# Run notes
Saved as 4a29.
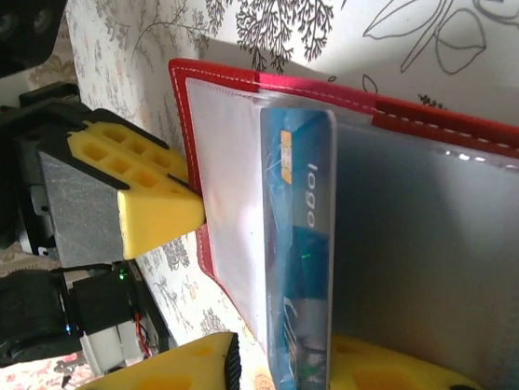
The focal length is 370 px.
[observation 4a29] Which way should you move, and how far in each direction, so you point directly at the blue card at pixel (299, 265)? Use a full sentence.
For a straight-on approach to the blue card at pixel (299, 265), shift the end effector 0.4 cm right and 3.3 cm up.
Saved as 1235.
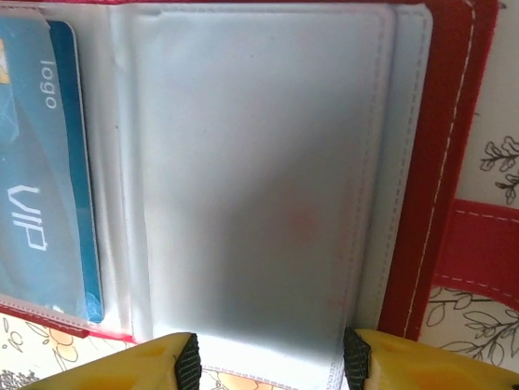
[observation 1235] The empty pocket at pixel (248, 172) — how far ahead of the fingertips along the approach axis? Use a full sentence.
Counting only the direction the gripper points, the empty pocket at pixel (248, 172) is ahead of the jaw tips by 1.1 cm.
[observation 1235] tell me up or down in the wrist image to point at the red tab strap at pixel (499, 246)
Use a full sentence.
In the wrist camera image, pointing straight at the red tab strap at pixel (499, 246) requires the gripper to move up.
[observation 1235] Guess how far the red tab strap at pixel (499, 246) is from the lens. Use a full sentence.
Along the camera's viewing axis, the red tab strap at pixel (499, 246) is 8.1 cm out.
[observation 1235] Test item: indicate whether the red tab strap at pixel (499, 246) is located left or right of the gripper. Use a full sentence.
To line up with the red tab strap at pixel (499, 246), the gripper must shift right.
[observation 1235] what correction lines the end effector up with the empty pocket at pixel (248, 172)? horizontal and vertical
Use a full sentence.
The in-plane displacement between the gripper axis and the empty pocket at pixel (248, 172) amounts to 0.6 cm left and 4.3 cm up.
